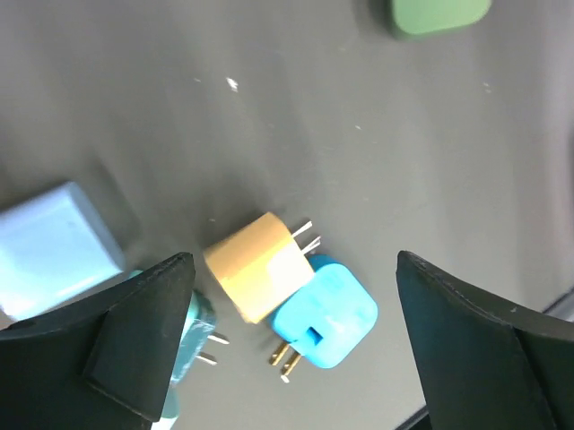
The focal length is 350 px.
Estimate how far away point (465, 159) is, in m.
0.25
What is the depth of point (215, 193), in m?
0.18
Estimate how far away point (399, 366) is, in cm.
28.4
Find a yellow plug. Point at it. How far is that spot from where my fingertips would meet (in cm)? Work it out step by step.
Where the fingertips would meet: at (293, 260), depth ~ 14.9 cm
Yellow plug: at (260, 266), depth ~ 17.5 cm
Ahead = object depth - fingertip depth = 17.5 - 14.9 = 2.6 cm
Right of the fingertips ~ -1.6 cm
Down from the fingertips ~ 0.6 cm
Straight-line distance = sqrt(ahead**2 + right**2 + down**2) = sqrt(2.6**2 + (-1.6)**2 + 0.6**2) = 3.1 cm
